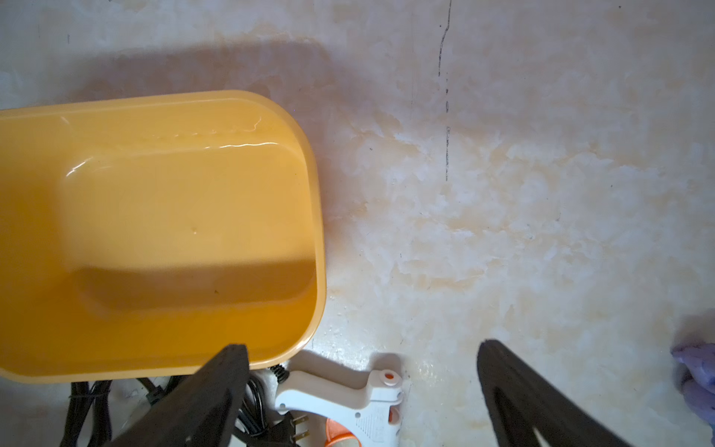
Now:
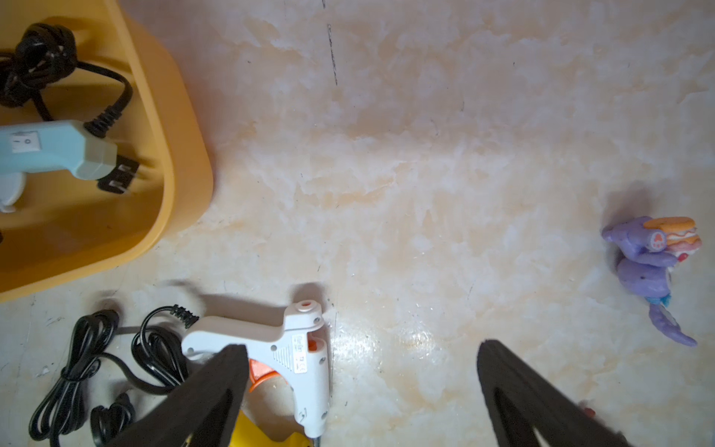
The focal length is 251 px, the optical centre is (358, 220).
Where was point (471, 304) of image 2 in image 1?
hidden
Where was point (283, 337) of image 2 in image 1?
[367, 407]
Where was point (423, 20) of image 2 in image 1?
[534, 136]
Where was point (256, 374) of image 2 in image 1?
[331, 430]
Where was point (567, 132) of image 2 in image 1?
[652, 254]
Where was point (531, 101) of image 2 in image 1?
[623, 221]
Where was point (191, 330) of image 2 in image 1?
[285, 387]
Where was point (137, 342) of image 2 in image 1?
hidden
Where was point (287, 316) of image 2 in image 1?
[374, 387]
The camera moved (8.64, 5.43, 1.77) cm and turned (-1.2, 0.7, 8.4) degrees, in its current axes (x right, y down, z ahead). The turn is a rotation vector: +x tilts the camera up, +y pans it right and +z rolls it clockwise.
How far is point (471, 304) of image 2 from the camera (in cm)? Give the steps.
Same point in image 1: hidden, so can't triangulate
Depth by eye ≈ 22.2 cm
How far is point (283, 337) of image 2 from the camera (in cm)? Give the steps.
Same point in image 1: (367, 407)
Lens distortion: small, but non-square pixels can throw off triangulation
Depth by eye ≈ 19.9 cm
